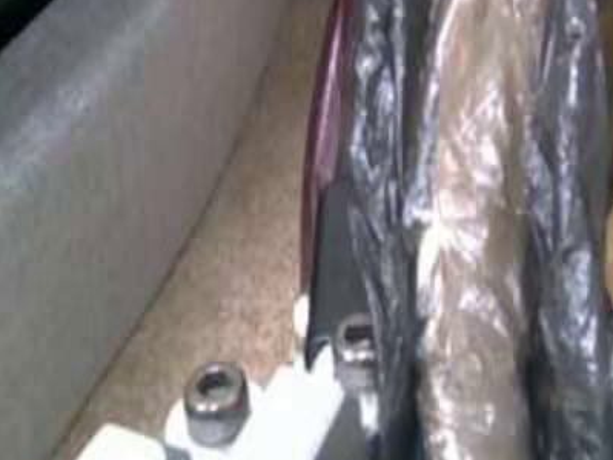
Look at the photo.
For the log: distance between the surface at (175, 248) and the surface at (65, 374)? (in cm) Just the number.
10.3
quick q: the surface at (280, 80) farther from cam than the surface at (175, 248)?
yes
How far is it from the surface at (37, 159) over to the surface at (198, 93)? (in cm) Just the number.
14.5
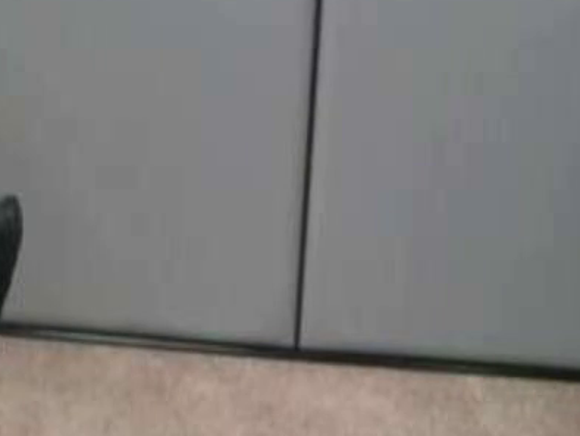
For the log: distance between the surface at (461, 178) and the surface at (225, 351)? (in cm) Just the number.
32.2
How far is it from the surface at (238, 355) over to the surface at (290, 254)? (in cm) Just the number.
12.1
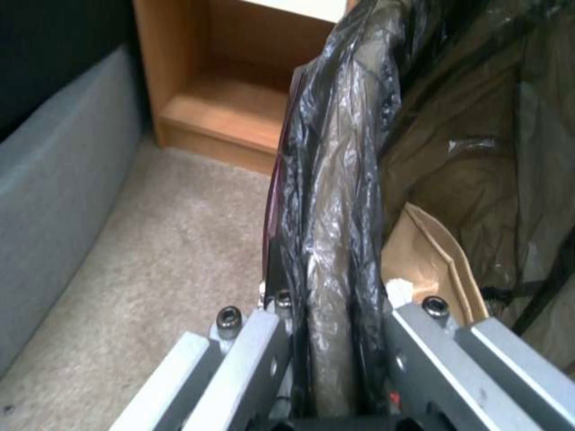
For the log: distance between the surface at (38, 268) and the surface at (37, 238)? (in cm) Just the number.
3.3
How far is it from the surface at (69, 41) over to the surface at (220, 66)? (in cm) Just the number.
42.1
